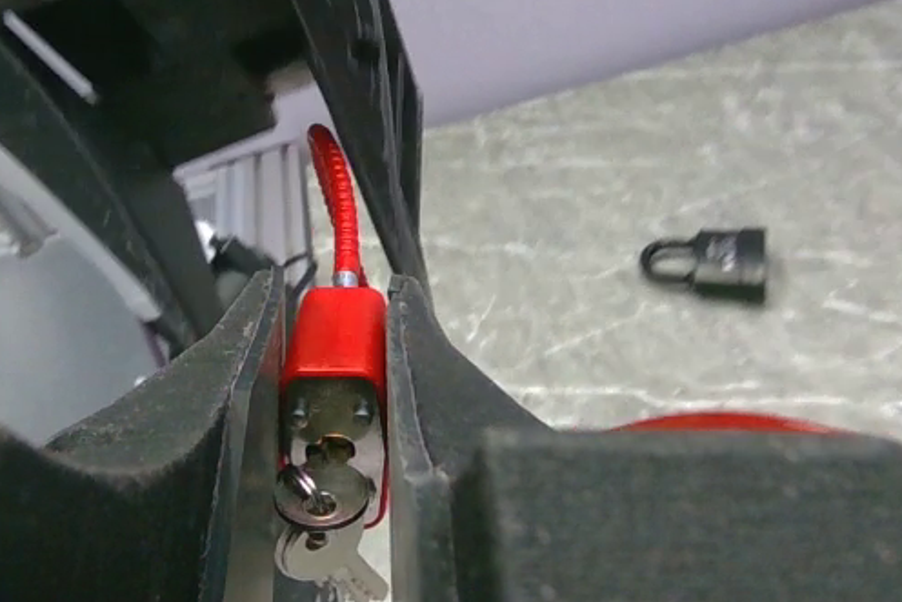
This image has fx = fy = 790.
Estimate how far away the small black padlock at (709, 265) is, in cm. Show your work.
Actual size ≈ 8.8 cm
Opposite edges: (641, 265), (766, 265)
Size in pixels = 766 - 641 = 125 px
Distance from the camera = focal length · actual size / size in pixels = 790 · 8.8 / 125 = 55.6 cm
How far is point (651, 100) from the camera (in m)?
0.749
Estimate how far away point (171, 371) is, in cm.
9.6
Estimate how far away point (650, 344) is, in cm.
56.3
